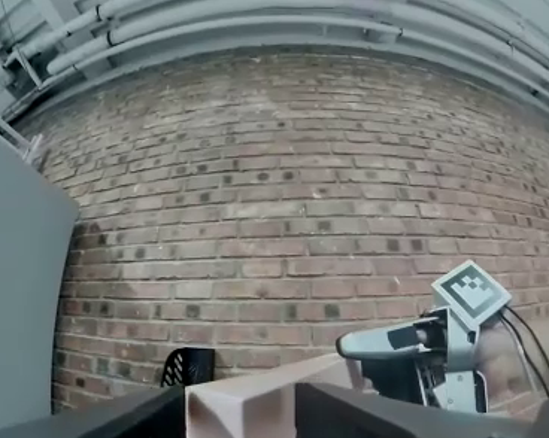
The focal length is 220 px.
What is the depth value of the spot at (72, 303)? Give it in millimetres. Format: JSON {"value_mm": 513}
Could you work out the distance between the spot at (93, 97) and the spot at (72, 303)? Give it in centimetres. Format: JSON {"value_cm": 122.7}
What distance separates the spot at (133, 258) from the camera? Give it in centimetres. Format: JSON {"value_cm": 59.1}
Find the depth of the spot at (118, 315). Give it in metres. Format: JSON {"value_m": 0.507}
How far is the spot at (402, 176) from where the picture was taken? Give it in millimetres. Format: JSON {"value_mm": 745}
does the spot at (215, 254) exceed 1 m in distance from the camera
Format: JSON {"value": false}
